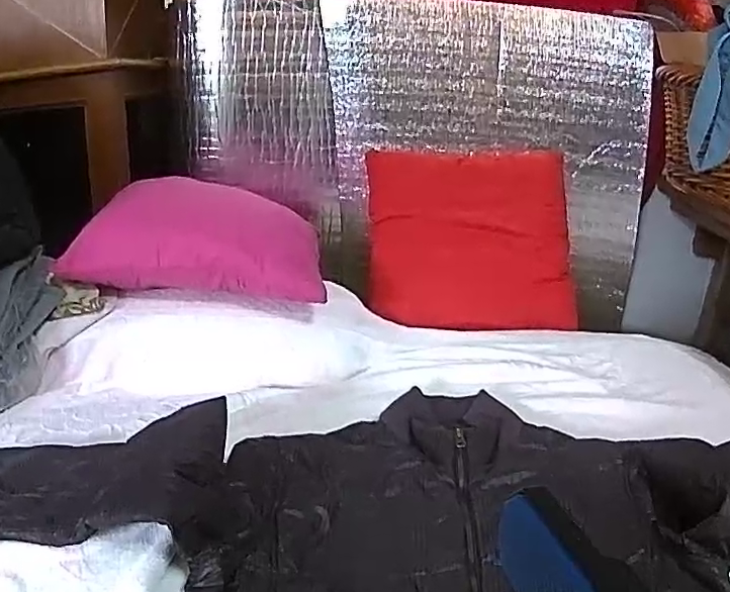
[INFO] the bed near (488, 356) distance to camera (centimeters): 87.5
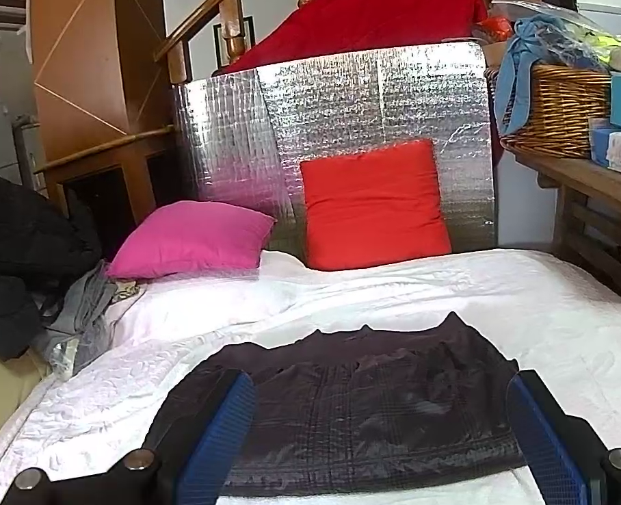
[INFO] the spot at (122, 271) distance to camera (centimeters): 93.1
